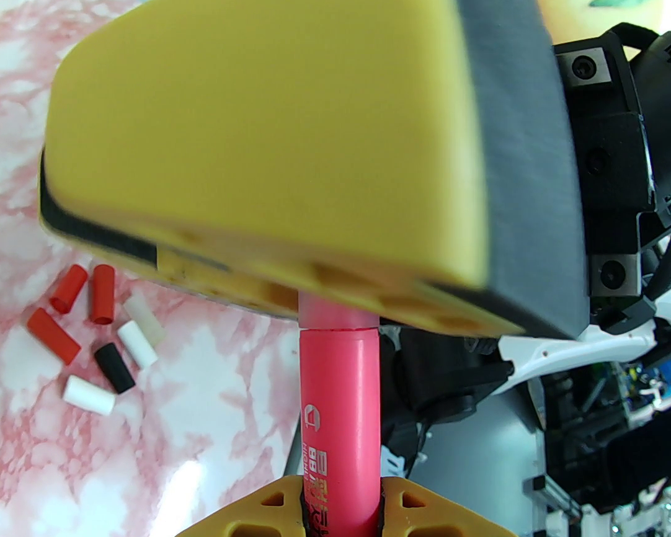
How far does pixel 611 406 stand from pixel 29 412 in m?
3.579

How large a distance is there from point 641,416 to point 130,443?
3437mm

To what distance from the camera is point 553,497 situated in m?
0.617

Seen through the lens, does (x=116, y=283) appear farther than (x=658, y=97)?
Yes

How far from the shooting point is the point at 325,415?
67 millimetres

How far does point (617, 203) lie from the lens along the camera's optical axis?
0.065 metres

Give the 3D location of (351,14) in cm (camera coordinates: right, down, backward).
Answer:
(0.1, -2.1, -2.9)

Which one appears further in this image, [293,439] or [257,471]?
[293,439]

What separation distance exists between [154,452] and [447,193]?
0.862 ft

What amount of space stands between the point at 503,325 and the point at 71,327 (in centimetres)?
26.0

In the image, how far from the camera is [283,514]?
0.228ft

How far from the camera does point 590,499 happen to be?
185.6 centimetres

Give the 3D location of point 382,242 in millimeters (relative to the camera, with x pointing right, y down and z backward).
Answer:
(3, -2, -30)

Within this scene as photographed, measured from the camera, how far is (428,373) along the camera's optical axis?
11.83 inches

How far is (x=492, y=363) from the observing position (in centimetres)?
29.1

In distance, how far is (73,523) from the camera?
0.536 feet

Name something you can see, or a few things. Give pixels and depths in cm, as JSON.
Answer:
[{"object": "pink pen", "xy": [339, 398], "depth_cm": 6.7}]

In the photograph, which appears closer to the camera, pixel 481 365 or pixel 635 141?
pixel 635 141
